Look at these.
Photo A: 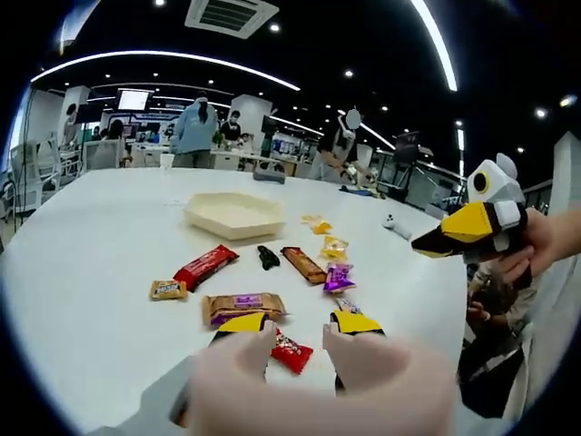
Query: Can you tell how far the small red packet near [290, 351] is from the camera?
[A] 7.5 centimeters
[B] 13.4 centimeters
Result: [B]
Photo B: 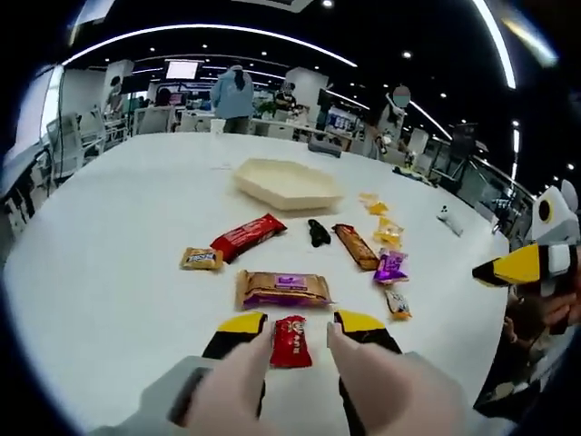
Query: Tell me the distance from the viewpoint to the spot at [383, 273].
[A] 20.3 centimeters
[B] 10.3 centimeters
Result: [A]
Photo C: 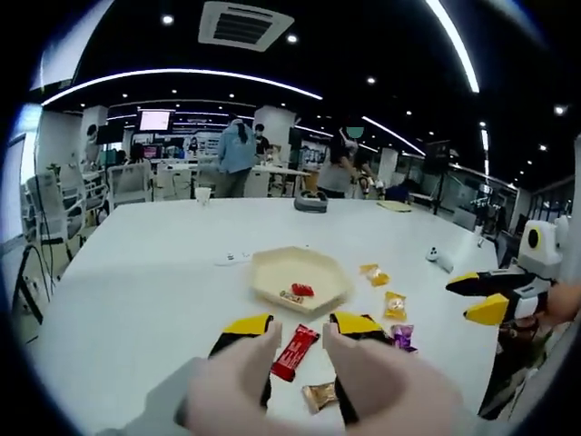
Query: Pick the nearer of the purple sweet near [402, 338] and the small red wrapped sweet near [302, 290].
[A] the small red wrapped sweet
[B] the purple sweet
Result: [B]
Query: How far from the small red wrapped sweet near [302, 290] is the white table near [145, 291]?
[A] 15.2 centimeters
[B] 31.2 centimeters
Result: [B]
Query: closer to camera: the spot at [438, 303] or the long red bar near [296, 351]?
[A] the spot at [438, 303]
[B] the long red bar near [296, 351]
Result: [B]
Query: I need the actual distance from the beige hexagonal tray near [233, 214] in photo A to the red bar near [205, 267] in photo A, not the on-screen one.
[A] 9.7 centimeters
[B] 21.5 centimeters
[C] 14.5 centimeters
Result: [B]
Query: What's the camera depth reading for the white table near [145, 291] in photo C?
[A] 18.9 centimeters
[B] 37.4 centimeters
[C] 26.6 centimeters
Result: [C]
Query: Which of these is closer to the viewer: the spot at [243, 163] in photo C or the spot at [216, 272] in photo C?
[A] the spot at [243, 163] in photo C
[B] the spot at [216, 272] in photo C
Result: [B]
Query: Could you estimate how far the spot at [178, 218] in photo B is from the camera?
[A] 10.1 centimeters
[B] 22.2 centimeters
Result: [B]
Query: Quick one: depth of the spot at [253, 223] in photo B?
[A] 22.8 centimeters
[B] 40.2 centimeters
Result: [A]
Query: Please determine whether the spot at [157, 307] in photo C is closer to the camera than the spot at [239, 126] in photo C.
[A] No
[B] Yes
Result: [B]
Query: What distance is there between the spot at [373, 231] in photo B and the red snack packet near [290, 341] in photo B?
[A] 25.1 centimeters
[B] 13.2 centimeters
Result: [A]
